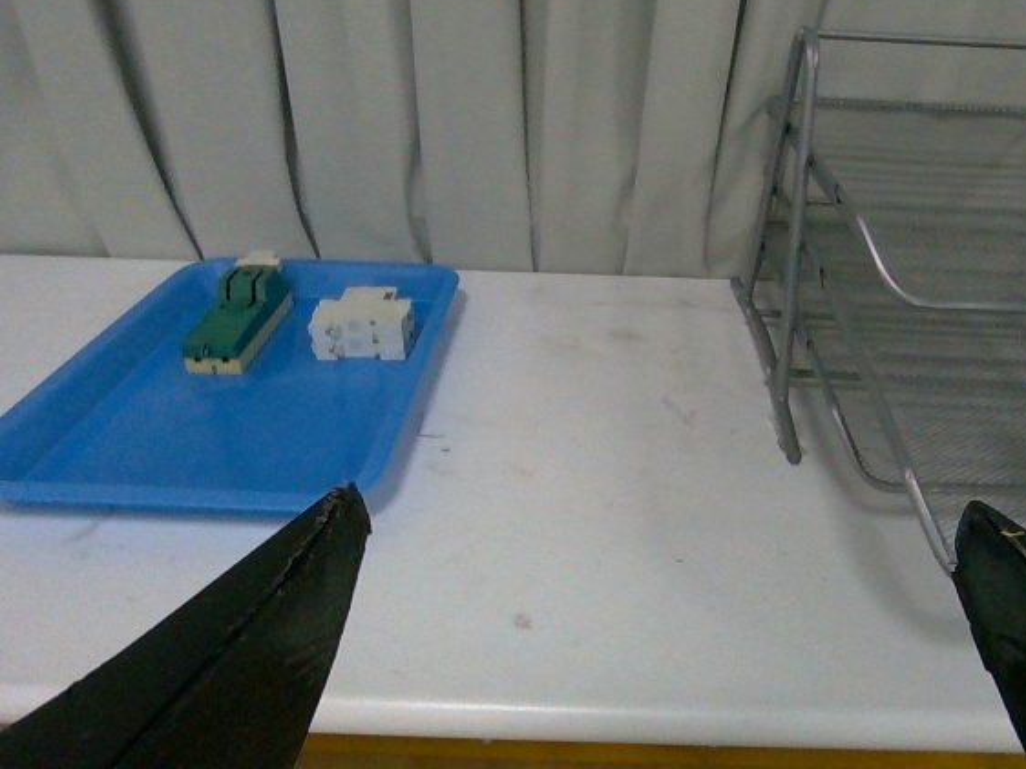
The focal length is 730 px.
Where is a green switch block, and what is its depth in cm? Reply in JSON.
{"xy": [238, 316], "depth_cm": 60.6}
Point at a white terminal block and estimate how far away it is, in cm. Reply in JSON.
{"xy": [362, 327], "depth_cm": 59.3}
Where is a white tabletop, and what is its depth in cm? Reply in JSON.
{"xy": [585, 441], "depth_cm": 52.0}
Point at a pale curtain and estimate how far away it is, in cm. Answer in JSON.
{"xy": [457, 77], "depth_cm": 62.1}
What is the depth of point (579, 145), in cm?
65.6
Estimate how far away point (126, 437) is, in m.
0.512
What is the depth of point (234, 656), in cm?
7.0
